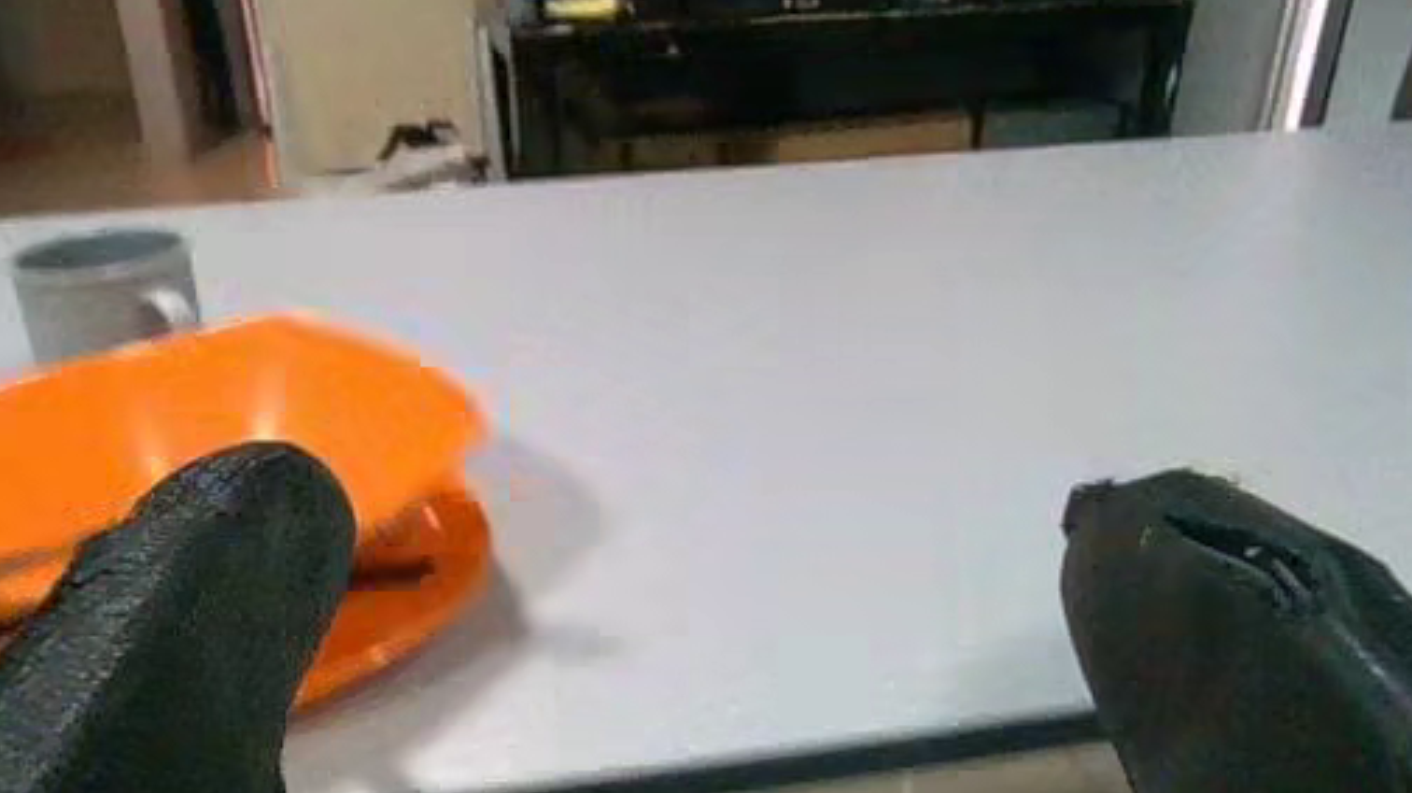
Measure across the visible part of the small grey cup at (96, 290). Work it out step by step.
Physical size ≈ 7.3 cm
Opposite edges: (19, 309), (190, 267)
Size in pixels = √((190 − 19)² + (309 − 267)²) = 176 px
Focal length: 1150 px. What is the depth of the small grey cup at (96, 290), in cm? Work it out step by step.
Distance = focal length × physical size / size in pixels = 1150 × 7.3 / 176 = 47.7 cm
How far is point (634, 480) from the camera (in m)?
0.464
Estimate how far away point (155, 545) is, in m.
0.078
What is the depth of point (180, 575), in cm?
7.3
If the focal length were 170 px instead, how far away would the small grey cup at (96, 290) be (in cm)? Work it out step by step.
Distance = focal length × physical size / size in pixels = 170 × 7.3 / 176 = 7.1 cm
